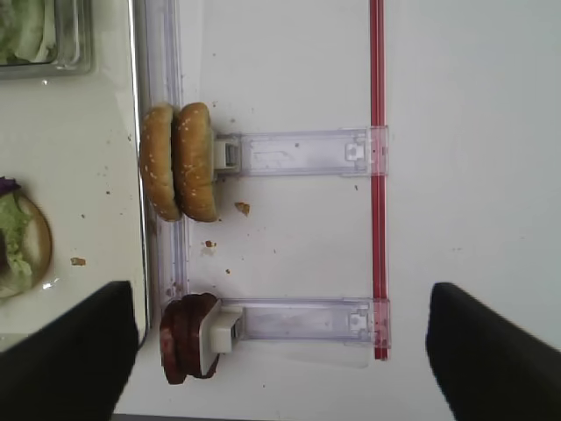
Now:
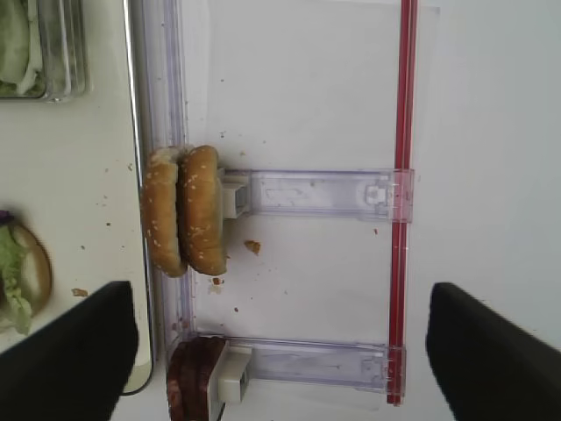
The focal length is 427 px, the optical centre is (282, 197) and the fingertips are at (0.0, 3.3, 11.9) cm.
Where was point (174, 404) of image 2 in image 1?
[167, 351]
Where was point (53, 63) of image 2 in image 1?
[65, 41]
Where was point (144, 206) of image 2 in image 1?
[142, 144]
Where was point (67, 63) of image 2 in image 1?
[77, 40]
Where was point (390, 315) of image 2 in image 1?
[373, 268]
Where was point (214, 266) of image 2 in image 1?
[205, 203]
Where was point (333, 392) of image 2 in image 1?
[322, 349]
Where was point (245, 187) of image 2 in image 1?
[235, 147]
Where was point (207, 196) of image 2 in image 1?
[199, 135]
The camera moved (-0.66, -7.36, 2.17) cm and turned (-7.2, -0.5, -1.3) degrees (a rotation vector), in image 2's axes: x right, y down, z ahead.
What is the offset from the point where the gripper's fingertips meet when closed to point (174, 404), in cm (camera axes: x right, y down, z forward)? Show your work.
Match in image 1: (167, 351)
Lens distortion: small
With the camera's turn undone = (167, 351) rotated by (7.2, 0.5, 1.3) degrees = (172, 290)
Shift in y = 290 − 404 = -114 px
Pixels from centre = 290 − 197 = 93 px
Depth = (focal length × move down − pixels from centre × move ahead) / shift = (427 × (-7.36) − 93 × 2.17) / (-114) = (-3142.72 − 201.81) / (-114) = -3344.53 / (-114) = 29.3 cm
Right of the camera ≈ -7.3 cm
Down from the camera ≈ 14.1 cm
From the fingertips = (right, down, depth) − fingertips = (-7.3, 14.1, 29.3) − (0.0, 3.3, 11.9) = (-7.3, 10.8, 17.4) cm
Would the fingertips close on that exact spot? no
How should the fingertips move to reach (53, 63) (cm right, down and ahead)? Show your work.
Match in image 1: (65, 41)
Lens distortion: small
With the camera's turn undone = (65, 41) rotated by (7.2, 0.5, 1.3) degrees = (62, -27)
Shift in y = -27 − 63 = -90 px
Pixels from centre = -27 − 197 = -224 px
Depth = (focal length × move down − pixels from centre × move ahead) / shift = (427 × (-7.36) − (-224) × 2.17) / (-90) = (-3142.72 − (-486.08)) / (-90) = -2656.64 / (-90) = 29.5 cm
Right of the camera ≈ -15.7 cm
Down from the camera ≈ -9.1 cm
From the fingertips = (right, down, depth) − fingertips = (-15.7, -9.1, 29.5) − (0.0, 3.3, 11.9) = (-15.7, -12.4, 17.6) cm
Would the fingertips close on that exact spot? no
